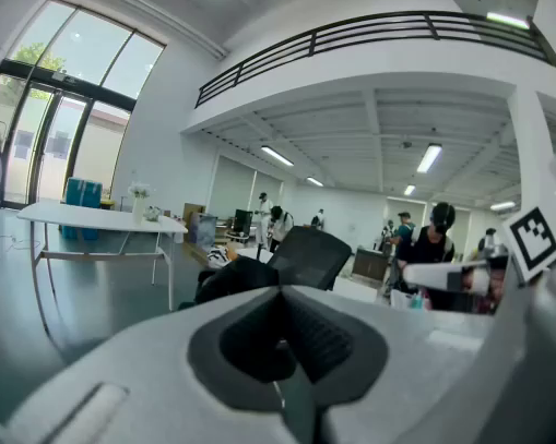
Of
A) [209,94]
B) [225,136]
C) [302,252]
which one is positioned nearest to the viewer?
[302,252]

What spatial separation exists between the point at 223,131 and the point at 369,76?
3.42 metres

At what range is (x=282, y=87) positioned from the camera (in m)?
1.55

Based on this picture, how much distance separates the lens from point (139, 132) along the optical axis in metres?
2.55

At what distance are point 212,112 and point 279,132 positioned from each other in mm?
1371

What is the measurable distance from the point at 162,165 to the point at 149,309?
3.23 meters

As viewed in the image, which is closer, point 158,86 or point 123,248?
point 123,248

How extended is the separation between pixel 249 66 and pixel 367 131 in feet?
7.83

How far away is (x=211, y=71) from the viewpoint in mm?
3168

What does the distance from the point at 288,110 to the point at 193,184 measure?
116.07 inches

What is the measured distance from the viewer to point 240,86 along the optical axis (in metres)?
2.01

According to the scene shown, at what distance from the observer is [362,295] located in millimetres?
1209

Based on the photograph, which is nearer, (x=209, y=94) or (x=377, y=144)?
(x=377, y=144)

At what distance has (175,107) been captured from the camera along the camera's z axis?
2926mm

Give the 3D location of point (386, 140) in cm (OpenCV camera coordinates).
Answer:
(192.4, -140.7, 240.6)

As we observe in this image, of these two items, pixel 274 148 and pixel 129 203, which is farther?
pixel 274 148

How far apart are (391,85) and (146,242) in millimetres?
4024

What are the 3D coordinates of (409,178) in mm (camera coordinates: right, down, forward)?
(3623, -1129, 3771)

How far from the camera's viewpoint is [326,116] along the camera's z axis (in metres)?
2.22

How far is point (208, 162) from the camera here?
4017 millimetres

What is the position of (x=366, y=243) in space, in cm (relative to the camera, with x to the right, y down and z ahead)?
(282.1, 73.6, 495.6)

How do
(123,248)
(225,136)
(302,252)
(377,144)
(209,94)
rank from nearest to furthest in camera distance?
(302,252)
(123,248)
(377,144)
(209,94)
(225,136)

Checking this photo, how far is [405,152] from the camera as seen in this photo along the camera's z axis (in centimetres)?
257.4
